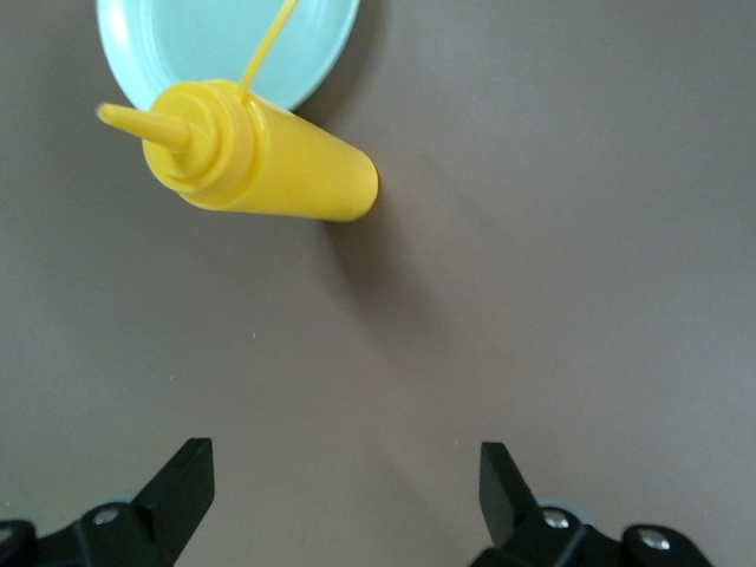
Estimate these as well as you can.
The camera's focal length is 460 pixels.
delta to the plate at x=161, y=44 (gripper frame) (inches; use signs: + is right and up and forward)	[-5.7, 8.4, 7.5]
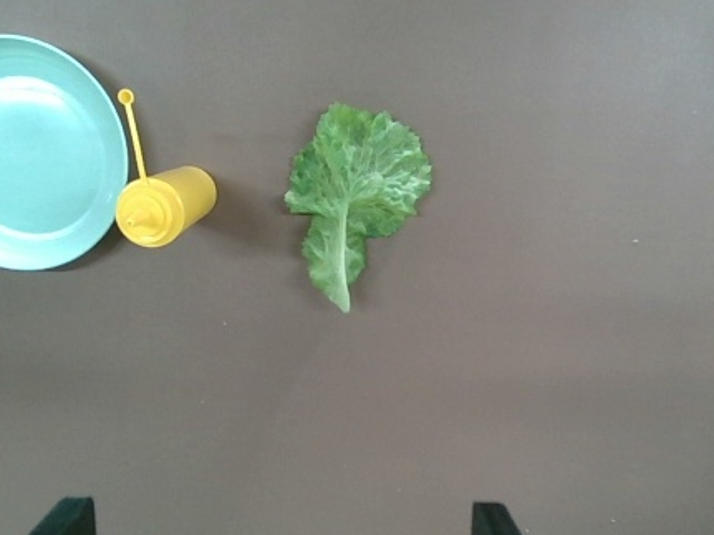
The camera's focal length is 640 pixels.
delta to the green lettuce leaf (gripper frame) (inches; positive means right and up and forward)	[1.6, 4.3, 15.8]
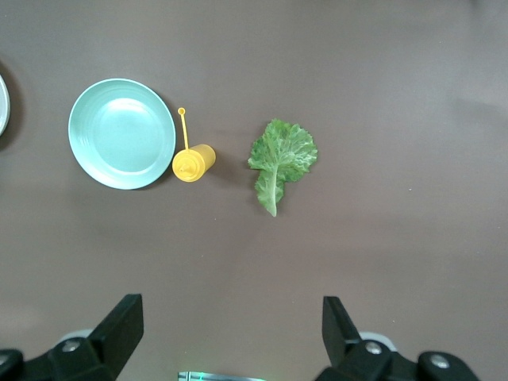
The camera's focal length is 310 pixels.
delta to the green lettuce leaf (gripper frame) (inches; use signs: + is right and up and forward)	[2.6, 3.3, 16.1]
